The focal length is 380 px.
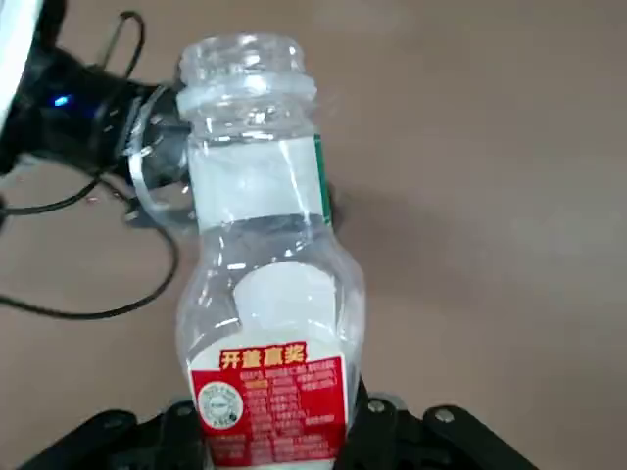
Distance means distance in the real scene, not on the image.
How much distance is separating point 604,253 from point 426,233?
0.795 feet

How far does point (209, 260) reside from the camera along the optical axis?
10.3cm

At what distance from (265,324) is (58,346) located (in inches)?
28.48

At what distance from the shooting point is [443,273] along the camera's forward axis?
555 millimetres

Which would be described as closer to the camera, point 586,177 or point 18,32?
point 18,32

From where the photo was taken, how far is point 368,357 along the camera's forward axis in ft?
1.857

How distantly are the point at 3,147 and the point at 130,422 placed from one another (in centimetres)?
21.4

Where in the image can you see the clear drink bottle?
(269, 265)

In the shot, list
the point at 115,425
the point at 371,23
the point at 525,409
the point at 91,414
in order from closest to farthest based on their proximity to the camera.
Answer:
the point at 115,425 → the point at 525,409 → the point at 371,23 → the point at 91,414

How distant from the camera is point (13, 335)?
0.666 metres

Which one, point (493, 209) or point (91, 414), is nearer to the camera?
point (493, 209)

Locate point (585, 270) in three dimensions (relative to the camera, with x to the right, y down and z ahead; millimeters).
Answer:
(378, 48, 525)

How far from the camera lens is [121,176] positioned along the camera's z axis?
10.49 inches

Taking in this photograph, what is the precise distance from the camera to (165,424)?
10.0 centimetres

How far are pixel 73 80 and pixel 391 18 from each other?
49.5 centimetres

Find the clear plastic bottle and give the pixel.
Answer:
(261, 236)

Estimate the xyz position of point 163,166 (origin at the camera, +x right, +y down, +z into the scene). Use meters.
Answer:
(-0.103, -0.048, 0.257)

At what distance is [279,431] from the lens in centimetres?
9.6

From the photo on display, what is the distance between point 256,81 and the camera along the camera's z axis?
99 mm
